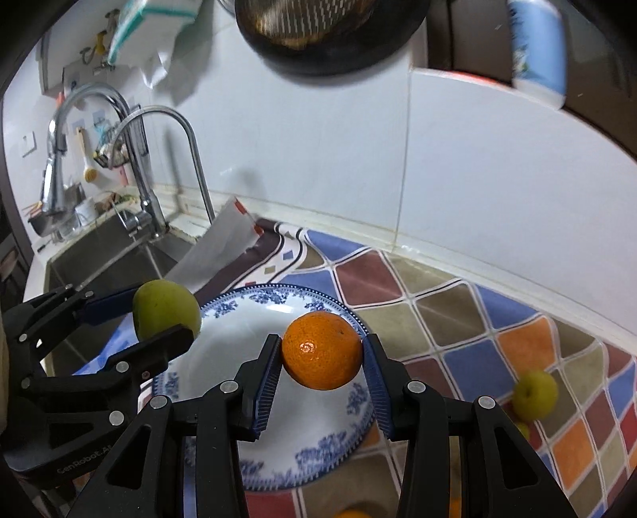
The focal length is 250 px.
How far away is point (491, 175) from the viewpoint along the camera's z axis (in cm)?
17.8

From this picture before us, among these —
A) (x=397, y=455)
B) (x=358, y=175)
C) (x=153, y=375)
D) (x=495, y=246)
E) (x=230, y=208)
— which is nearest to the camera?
(x=153, y=375)

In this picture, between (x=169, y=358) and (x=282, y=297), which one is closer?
(x=169, y=358)

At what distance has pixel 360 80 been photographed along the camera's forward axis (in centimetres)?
18.8

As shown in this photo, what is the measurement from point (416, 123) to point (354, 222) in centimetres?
14.5

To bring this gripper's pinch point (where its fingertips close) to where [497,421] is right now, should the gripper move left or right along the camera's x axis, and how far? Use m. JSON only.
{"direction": "right", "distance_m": 0.053}

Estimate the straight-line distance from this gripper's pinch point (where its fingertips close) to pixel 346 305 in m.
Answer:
0.148

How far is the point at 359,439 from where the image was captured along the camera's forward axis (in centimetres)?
15.2

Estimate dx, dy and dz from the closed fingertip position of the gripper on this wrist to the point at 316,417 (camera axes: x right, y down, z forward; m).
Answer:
(-0.005, 0.079, 0.045)

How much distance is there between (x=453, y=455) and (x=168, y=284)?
244 millimetres

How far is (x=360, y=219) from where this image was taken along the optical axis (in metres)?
0.295

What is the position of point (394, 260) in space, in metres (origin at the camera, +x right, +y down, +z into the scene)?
(0.082, -0.015, 0.267)

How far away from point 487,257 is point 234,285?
307mm

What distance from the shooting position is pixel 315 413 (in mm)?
178

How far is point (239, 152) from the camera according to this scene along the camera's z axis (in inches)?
13.12

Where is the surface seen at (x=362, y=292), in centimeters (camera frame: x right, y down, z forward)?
(4.8, 2.1, 28.9)

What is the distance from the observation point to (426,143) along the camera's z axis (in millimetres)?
197

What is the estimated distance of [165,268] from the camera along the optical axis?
37.7 cm

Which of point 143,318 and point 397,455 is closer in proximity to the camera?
point 143,318

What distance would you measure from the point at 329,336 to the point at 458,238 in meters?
0.204

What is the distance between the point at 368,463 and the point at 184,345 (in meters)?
0.157

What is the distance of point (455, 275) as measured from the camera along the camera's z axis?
0.783 ft

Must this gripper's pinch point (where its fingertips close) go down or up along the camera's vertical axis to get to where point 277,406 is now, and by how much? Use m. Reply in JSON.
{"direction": "down", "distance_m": 0.075}

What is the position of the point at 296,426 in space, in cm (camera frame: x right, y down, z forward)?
(-2.0, 12.2, 17.0)

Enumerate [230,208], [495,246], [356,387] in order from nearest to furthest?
[356,387] → [495,246] → [230,208]

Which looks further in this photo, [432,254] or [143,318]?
[432,254]

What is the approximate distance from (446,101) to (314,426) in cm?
30.1
